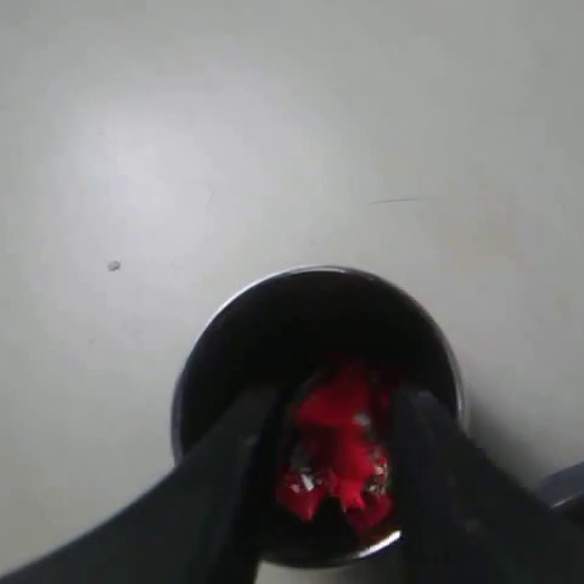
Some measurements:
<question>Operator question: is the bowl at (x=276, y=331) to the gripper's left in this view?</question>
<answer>yes</answer>
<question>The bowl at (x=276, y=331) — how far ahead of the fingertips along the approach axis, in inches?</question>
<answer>1.9 inches in the pointing direction.</answer>
